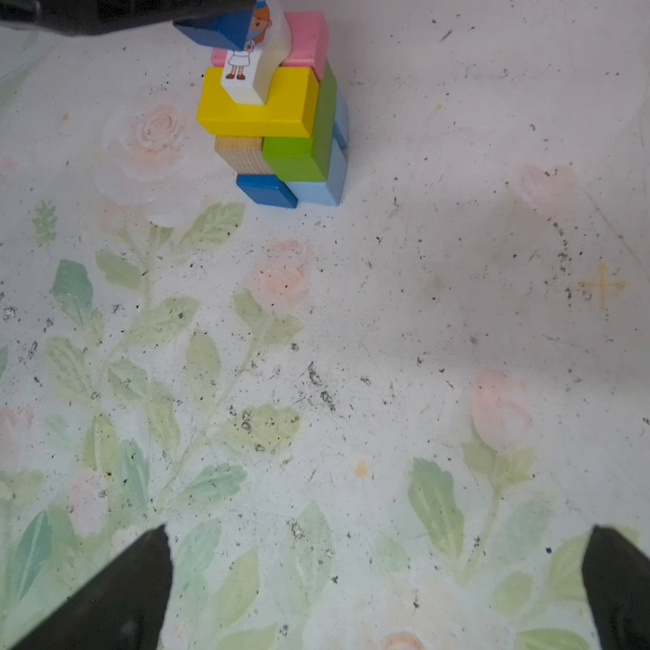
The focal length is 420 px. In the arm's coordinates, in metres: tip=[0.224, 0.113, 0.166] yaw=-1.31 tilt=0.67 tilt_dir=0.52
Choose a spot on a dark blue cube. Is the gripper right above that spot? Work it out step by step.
Dark blue cube: at (214, 31)
Spot straight below the gripper: (428, 453)
Offset right in the image ~ -0.073 m
Offset up in the image ~ 0.166 m
Image right, in the arm's axes = (cos(yaw), sin(yaw)) = (cos(-1.31), sin(-1.31)) = (0.258, -0.966)
Image up, in the arm's axes = (-sin(yaw), cos(yaw)) = (0.966, 0.258)
Move = offset right * image right + offset up * image up = -0.073 * (0.258, -0.966) + 0.166 * (0.966, 0.258) = (0.142, 0.113) m
Target = tip + move = (0.224, 0.113) + (0.142, 0.113) = (0.366, 0.226) m
Length of the move = sqrt(0.142**2 + 0.113**2) = 0.181 m
Lined up (within 0.02 m)? 0.181 >= 0.02, so no
